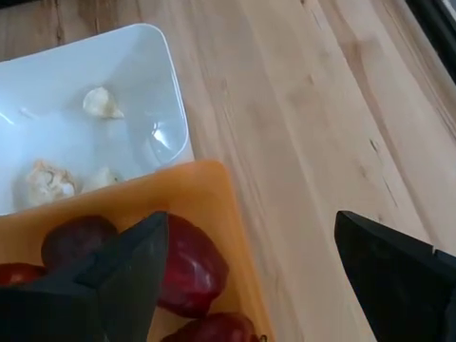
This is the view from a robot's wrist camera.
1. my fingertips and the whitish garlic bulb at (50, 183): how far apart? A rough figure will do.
9 inches
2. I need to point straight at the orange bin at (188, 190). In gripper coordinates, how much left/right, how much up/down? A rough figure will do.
left: 2 inches / down: 2 inches
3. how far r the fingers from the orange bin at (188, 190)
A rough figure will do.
6 inches
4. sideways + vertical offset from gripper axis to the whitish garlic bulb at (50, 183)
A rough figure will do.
left: 7 inches / down: 2 inches
